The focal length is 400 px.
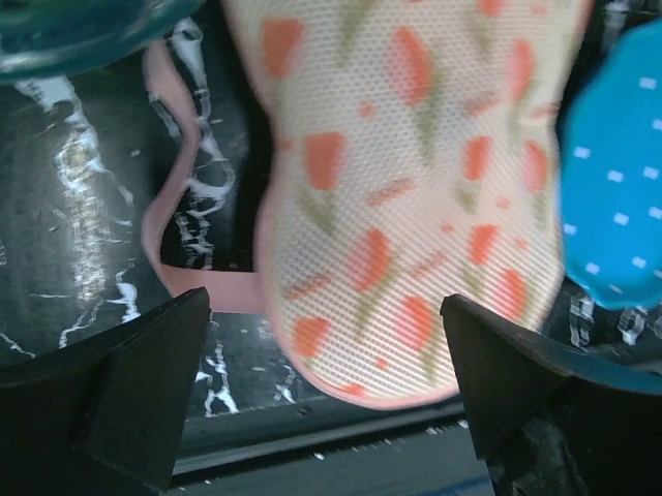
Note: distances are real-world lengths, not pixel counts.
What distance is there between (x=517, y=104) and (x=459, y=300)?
121mm

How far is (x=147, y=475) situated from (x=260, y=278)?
9.2 cm

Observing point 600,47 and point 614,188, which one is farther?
point 614,188

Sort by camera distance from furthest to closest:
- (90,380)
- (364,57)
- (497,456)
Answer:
(364,57) > (497,456) > (90,380)

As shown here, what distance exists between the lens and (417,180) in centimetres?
18.5

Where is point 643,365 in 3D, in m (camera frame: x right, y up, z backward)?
(0.281, -0.103, -0.360)

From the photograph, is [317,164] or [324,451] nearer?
[317,164]

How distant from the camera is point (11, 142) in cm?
16.7

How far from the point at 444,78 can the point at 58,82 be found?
16.3 cm

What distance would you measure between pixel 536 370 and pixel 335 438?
213 millimetres

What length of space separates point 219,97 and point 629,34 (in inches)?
9.24

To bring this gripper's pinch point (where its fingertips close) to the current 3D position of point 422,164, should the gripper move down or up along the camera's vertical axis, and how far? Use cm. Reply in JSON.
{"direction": "up", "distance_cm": 5.9}

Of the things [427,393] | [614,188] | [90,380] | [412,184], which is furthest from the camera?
[614,188]

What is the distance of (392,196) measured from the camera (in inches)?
7.23

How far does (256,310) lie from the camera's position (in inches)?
8.30

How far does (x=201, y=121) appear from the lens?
189mm

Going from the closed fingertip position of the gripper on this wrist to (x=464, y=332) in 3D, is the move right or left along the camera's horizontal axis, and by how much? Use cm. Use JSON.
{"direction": "right", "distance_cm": 4.2}

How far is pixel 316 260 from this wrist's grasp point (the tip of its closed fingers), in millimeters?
35

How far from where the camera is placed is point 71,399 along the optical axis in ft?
0.223

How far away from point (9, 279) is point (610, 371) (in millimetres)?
224

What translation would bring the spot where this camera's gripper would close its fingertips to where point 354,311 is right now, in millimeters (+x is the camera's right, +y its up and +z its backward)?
(12, -9, -42)

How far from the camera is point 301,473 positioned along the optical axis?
0.260 m

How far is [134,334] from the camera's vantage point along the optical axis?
9.8cm

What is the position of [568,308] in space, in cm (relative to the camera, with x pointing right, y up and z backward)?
(18.1, -4.3, -30.6)

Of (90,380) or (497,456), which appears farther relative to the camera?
(497,456)

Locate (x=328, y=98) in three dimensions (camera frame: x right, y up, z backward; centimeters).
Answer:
(-0.2, 6.2, -16.2)

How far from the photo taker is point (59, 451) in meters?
0.066
